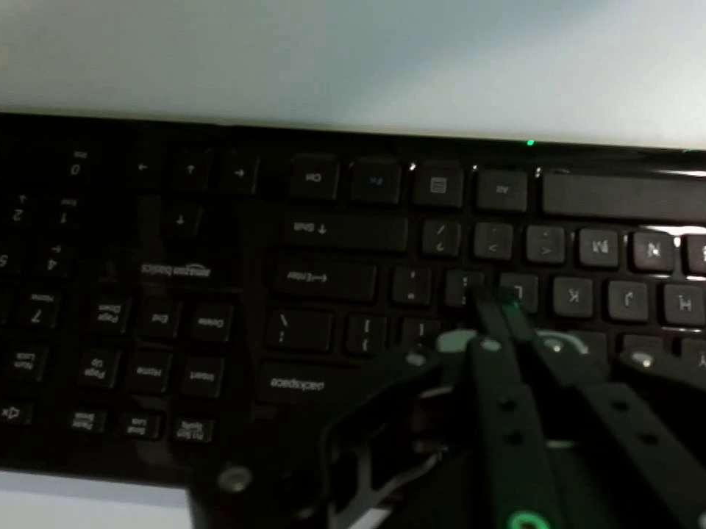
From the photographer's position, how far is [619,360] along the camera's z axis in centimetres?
11.8

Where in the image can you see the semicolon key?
[457, 288]

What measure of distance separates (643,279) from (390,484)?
0.124 metres

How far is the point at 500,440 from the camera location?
0.086 m

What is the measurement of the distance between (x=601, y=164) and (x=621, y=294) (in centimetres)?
5.2

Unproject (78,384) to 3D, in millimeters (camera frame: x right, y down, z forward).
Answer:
(-95, 42, 195)

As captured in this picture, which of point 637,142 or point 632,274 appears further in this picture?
point 637,142

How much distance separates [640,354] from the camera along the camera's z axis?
117mm

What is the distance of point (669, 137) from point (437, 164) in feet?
0.312

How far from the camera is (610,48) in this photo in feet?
0.726

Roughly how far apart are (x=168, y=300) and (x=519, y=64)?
0.170 metres

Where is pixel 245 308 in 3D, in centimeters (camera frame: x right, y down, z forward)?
(-3.9, 1.6, 19.7)

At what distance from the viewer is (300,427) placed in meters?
0.098

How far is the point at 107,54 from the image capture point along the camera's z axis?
24.9cm

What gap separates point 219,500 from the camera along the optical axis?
8.2 centimetres

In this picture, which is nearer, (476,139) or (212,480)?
(212,480)

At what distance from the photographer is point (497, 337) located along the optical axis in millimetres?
130
